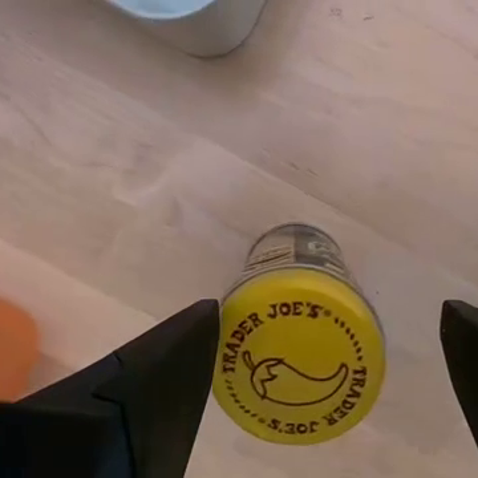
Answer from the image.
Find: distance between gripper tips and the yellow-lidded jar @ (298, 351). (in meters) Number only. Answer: 0.013
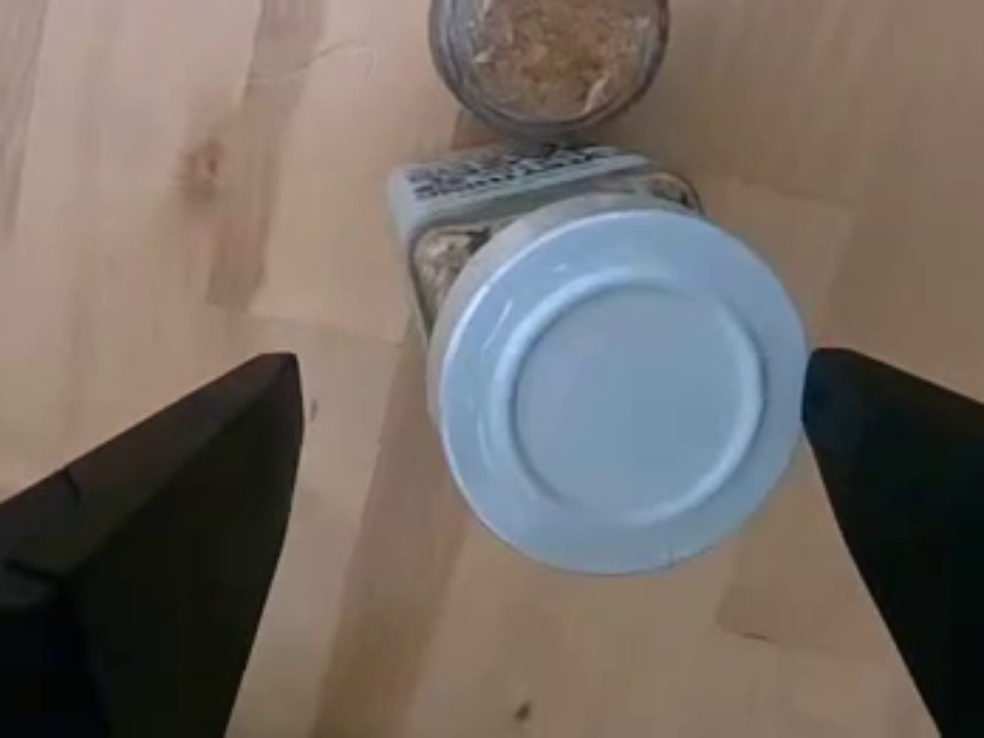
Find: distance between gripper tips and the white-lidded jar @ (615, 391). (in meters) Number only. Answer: 0.010
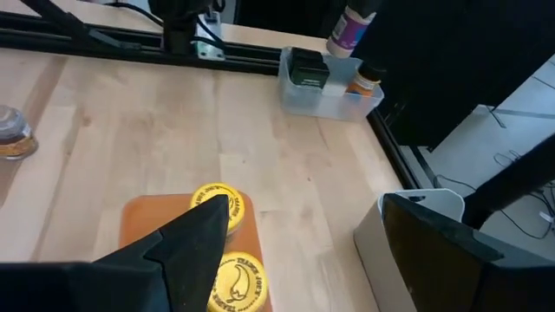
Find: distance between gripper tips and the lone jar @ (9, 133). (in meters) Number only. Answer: 0.373
